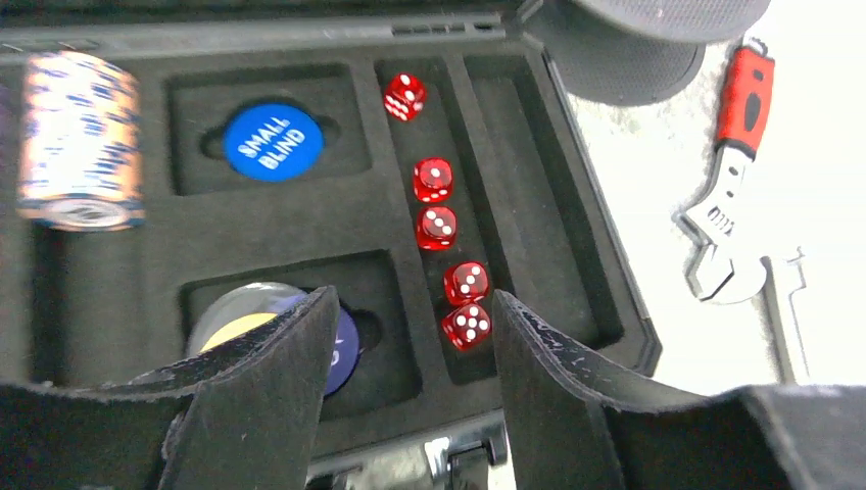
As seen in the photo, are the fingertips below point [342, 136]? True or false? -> true
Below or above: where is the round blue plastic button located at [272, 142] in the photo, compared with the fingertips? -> above
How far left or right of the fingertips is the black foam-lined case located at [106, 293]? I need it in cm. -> left by 14
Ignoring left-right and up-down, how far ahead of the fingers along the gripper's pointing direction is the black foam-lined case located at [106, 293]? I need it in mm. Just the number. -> 24
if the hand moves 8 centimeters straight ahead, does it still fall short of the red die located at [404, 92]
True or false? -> true
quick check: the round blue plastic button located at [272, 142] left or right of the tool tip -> left
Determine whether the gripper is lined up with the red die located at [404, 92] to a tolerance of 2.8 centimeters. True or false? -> true
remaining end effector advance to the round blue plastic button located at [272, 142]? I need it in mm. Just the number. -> 105
